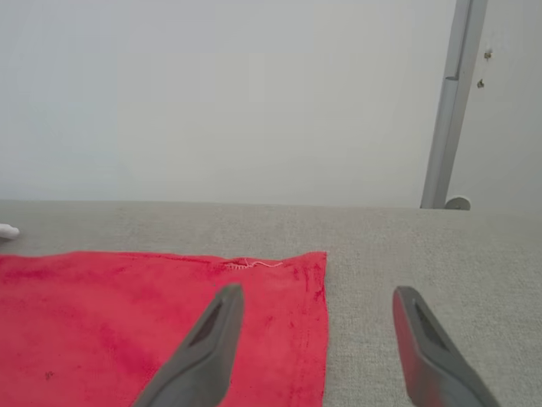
In this image, the depth of pixel column 236, row 86 is roughly 52.6 centimeters.
The vector from pixel column 236, row 86 to the grey post at pixel column 454, row 85 has a length of 29.4 centimeters.
Between pixel column 195, row 173 and the grey post at pixel column 454, row 85, the one that comes first in depth is the grey post at pixel column 454, row 85.
Comparing pixel column 415, row 310 with pixel column 21, row 338, the nearer to the camera is pixel column 415, row 310.
The camera sees pixel column 57, row 34 at a depth of 52.4 centimeters.
Pixel column 14, row 21 is at a depth of 52.3 centimeters.
The camera depth at pixel column 477, row 337 is 23.1 centimeters.
